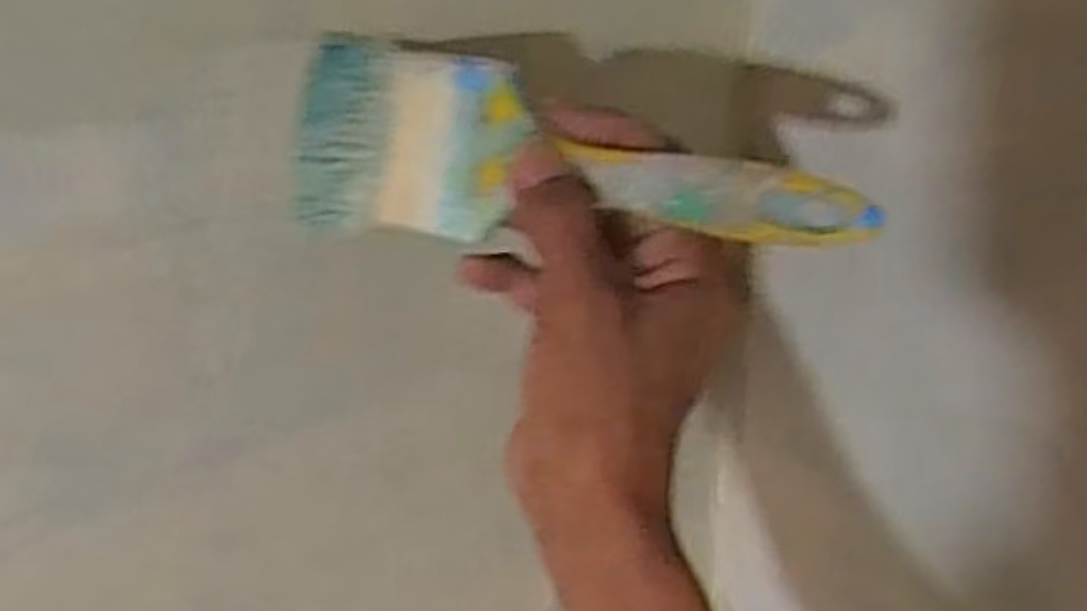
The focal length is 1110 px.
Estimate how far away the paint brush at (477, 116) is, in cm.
36.0
